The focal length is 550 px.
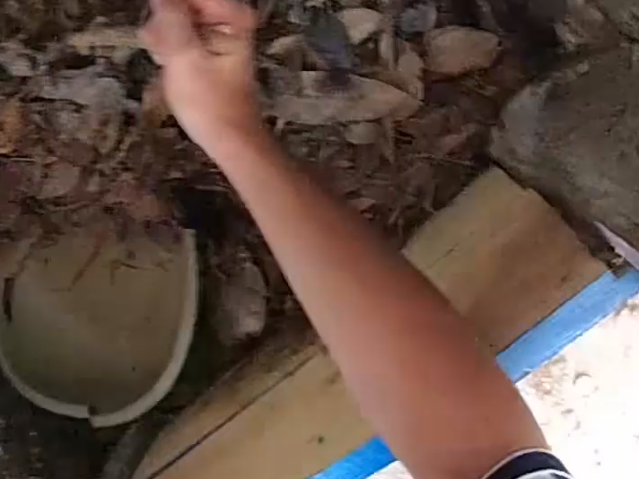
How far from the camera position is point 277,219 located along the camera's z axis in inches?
13.52

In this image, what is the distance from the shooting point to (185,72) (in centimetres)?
33.8

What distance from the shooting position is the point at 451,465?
290mm

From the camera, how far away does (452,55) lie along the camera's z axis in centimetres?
58.7

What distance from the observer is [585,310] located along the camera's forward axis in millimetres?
328

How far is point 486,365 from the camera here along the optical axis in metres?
0.297

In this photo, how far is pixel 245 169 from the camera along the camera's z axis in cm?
35.0
